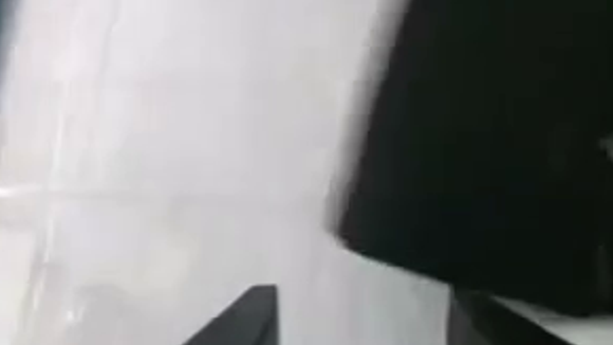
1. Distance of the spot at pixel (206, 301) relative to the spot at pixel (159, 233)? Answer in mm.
22 millimeters
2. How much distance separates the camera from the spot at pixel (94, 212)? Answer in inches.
7 inches
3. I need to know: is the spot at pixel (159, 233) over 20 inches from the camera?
nope
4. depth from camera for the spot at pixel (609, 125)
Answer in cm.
13 centimeters
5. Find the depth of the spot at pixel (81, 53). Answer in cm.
19 centimeters
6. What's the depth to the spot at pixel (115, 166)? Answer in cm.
18 centimeters
